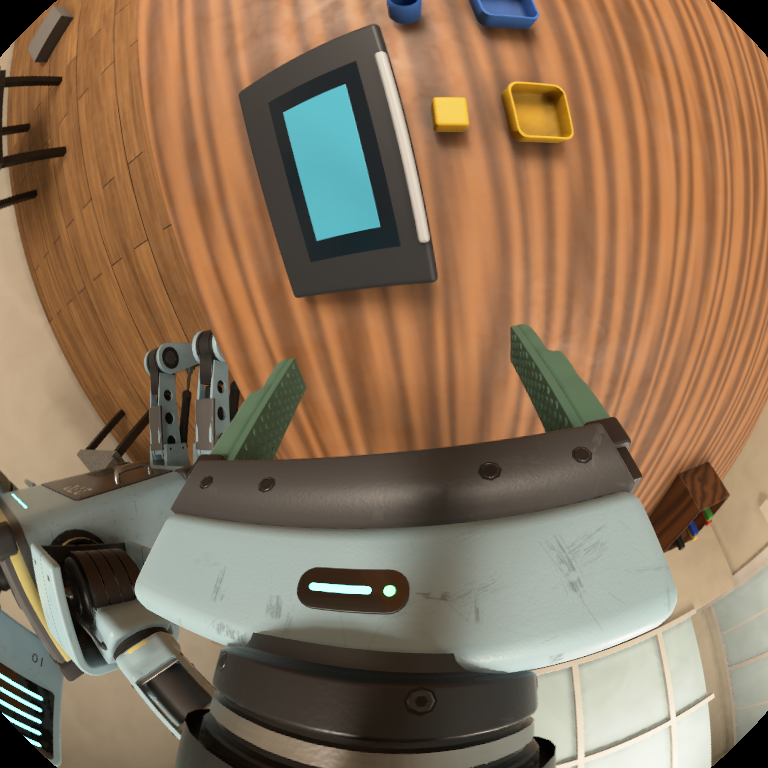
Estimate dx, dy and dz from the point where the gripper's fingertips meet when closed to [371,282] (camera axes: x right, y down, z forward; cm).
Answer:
(-1.9, -6.9, 8.5)

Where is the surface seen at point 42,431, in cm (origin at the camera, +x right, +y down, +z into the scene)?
(-232.8, 32.4, 109.7)

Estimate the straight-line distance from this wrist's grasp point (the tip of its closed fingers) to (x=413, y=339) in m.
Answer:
0.172

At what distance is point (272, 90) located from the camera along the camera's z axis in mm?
154

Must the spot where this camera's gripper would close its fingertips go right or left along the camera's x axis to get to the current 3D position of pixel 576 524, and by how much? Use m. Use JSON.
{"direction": "right", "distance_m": 0.024}

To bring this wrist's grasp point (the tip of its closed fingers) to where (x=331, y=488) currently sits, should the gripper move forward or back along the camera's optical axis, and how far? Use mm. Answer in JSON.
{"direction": "back", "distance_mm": 90}

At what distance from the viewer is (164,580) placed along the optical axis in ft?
0.144

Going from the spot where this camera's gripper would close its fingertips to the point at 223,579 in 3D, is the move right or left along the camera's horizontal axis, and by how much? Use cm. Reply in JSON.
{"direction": "left", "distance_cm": 4.0}

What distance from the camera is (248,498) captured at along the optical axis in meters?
0.063

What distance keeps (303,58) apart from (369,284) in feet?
0.682

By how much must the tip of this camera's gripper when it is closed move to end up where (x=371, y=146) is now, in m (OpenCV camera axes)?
(-0.018, -0.155, 0.018)

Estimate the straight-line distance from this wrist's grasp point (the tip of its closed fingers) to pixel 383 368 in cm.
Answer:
19.0

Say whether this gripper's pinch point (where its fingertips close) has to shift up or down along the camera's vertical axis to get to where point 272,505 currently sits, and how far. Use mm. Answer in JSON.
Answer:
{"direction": "down", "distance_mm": 40}

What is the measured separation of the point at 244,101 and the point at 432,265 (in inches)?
9.05

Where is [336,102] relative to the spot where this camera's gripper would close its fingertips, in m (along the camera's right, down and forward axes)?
(-0.044, -0.192, 0.001)

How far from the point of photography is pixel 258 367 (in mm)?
355

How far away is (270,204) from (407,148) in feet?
0.429

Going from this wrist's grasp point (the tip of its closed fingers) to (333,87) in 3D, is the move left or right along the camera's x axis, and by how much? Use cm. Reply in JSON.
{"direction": "left", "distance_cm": 4.6}

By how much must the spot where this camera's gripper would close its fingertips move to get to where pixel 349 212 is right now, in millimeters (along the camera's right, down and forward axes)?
(-35, -118, 54)

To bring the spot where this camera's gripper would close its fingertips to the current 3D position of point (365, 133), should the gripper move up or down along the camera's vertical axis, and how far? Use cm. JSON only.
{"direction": "up", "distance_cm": 16.5}
